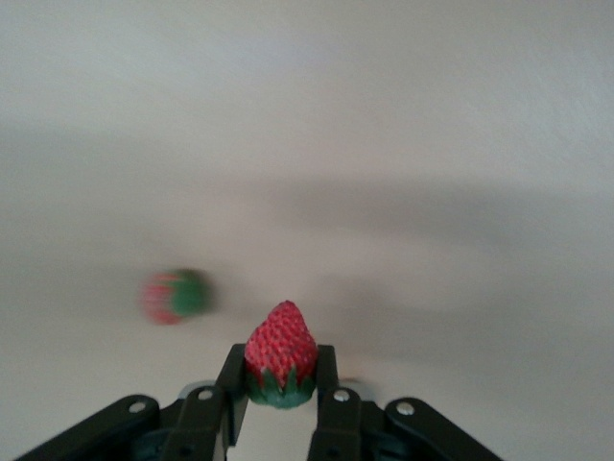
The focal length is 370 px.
> Is the spot at pixel 3,146 nearer to the camera than the red strawberry at pixel 281,353, or the other way round?
the red strawberry at pixel 281,353
> The spot at pixel 400,307 to the red strawberry at pixel 281,353, how far?
11 cm
> From this vantage point, how far off is the spot at pixel 364,176?
21 cm
> Measure the straight-line distance from the spot at pixel 79,291 to the spot at pixel 214,260.
9 cm
> please estimate depth for the spot at pixel 303,206
22 cm
> How far would I have to move to get from the spot at pixel 303,206 to the spot at pixel 3,146 in a straight line?
17 cm
> Quick one: depth of the spot at pixel 79,291?
23 cm
> what depth is the spot at pixel 114,331 at
24 cm
